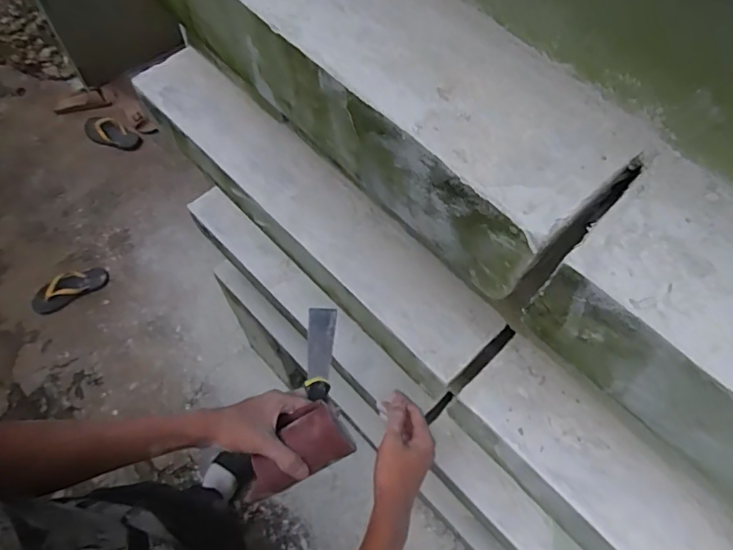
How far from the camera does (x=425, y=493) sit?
990 mm

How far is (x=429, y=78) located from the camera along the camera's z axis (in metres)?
0.281

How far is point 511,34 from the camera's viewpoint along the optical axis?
0.293m

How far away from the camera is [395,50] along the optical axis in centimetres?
29.0

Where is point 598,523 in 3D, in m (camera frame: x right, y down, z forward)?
(0.198, 0.212, 0.445)

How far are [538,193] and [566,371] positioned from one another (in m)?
0.300

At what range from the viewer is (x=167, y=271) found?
1.774 metres

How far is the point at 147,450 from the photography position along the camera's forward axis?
525 mm

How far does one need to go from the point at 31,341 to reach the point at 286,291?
1.206 metres

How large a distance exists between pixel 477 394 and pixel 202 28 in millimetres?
386

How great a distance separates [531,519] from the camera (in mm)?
706

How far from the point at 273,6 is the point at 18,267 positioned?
5.782 feet

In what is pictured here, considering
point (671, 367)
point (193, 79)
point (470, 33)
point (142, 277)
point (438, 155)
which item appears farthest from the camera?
point (142, 277)

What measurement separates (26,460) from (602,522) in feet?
1.717

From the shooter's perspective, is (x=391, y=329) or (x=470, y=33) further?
(x=391, y=329)

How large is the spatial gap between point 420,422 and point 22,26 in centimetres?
255.2

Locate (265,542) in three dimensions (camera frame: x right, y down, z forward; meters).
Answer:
(-0.277, 0.732, 1.410)

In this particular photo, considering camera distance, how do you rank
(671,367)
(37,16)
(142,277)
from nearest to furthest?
(671,367) < (142,277) < (37,16)

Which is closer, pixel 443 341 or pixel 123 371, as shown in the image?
pixel 443 341

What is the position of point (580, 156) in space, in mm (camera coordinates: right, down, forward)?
(108, -60, 263)

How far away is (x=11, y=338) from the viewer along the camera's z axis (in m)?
1.609

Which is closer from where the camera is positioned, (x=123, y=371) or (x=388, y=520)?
(x=388, y=520)

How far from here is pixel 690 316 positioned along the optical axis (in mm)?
227
